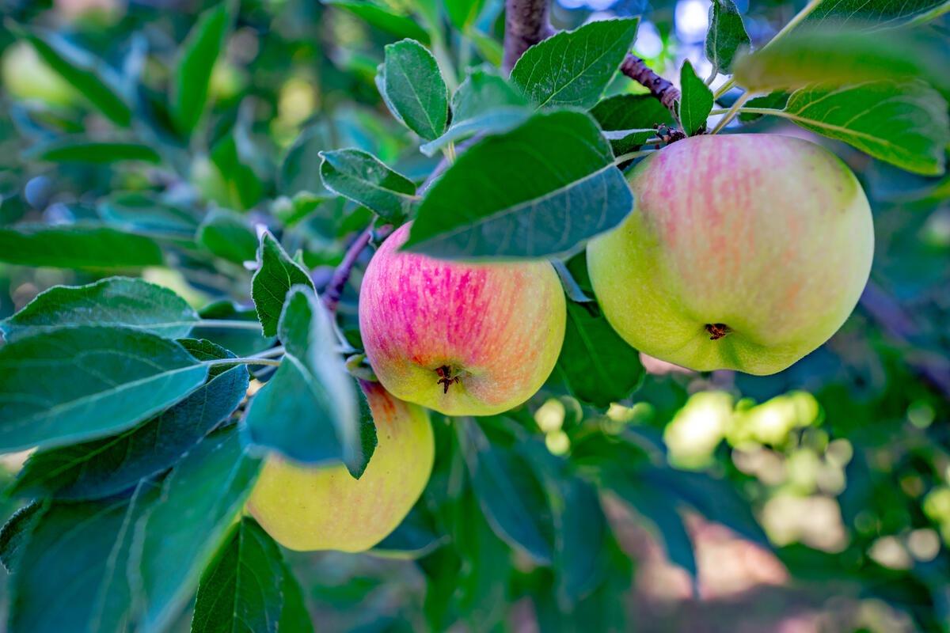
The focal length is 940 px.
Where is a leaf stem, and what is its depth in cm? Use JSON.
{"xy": [228, 324], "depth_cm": 30.9}
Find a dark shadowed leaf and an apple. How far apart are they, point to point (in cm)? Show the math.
Dark shadowed leaf: at (138, 441), depth ≈ 25.4 cm
Apple: at (735, 253), depth ≈ 23.8 cm
Gap across the image ≈ 16.5 cm
Depth gap = 25.4 − 23.8 = 1.6 cm
Total distance = √(gap across the image² + depth gap²) = √(16.5² + 1.6²) = 16.6 cm
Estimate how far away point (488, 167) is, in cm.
21.6
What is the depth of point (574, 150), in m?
0.228
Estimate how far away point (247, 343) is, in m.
0.328
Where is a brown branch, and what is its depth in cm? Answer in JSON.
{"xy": [651, 81], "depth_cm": 29.1}
